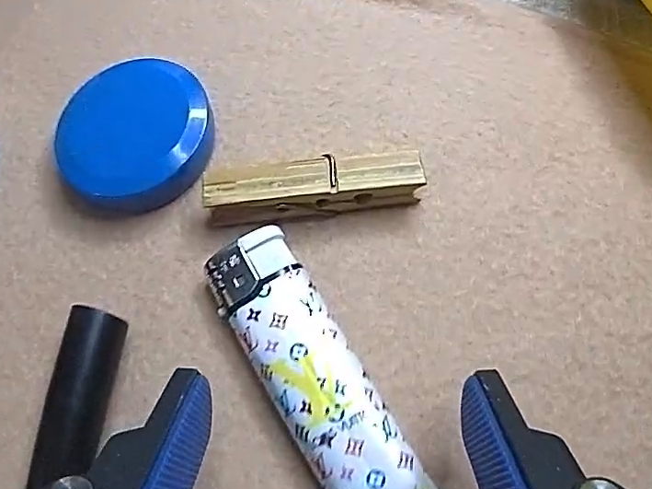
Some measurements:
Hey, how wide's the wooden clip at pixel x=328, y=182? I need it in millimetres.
16
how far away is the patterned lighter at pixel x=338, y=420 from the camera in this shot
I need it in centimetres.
13
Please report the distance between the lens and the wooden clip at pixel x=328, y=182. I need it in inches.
6
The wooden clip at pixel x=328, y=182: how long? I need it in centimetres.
6
